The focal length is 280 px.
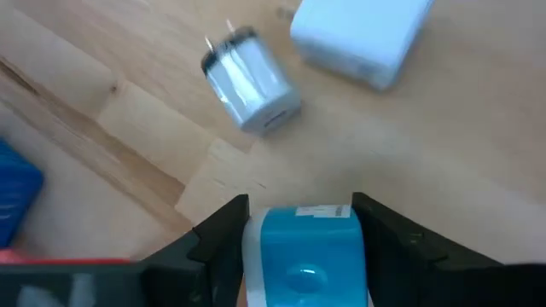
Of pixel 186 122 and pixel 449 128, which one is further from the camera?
pixel 186 122

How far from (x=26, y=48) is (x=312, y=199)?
211 mm

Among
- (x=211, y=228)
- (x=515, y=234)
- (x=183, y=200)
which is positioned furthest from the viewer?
(x=183, y=200)

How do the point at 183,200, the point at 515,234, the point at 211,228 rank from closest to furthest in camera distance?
the point at 211,228 < the point at 515,234 < the point at 183,200

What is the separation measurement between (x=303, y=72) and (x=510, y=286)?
10.7 cm

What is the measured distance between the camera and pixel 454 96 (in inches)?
4.33

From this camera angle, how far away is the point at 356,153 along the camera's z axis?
0.117 m

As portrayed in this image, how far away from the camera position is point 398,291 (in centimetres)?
7.1

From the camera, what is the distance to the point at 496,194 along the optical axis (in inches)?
4.02

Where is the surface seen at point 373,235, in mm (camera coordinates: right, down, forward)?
(30, 24, 84)

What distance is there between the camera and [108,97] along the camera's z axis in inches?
6.22

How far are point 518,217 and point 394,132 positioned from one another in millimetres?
53

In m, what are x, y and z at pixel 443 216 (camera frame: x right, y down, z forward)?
(0.065, 0.023, 0.106)

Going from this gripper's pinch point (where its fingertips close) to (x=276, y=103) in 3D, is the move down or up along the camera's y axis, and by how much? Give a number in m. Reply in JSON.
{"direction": "up", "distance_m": 0.039}

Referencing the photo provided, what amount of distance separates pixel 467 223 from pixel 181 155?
5.07 inches

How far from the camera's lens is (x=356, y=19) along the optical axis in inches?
3.83

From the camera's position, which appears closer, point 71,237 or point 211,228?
point 211,228

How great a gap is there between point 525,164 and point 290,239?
0.308 feet

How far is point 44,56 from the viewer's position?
17.6 centimetres

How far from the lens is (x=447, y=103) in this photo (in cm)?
11.0

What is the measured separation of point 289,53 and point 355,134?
4.9 cm

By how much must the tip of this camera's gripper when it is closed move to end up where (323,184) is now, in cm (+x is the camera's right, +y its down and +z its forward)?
(1.1, -0.7, 1.0)

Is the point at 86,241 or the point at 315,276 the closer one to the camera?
the point at 315,276

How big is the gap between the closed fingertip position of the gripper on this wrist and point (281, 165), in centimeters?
2.3

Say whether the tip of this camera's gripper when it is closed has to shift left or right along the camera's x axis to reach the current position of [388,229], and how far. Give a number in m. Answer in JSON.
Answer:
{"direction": "right", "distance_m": 0.021}

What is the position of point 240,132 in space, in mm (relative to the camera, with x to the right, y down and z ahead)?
(-17, -11, 133)

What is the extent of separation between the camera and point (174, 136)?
14.3 cm
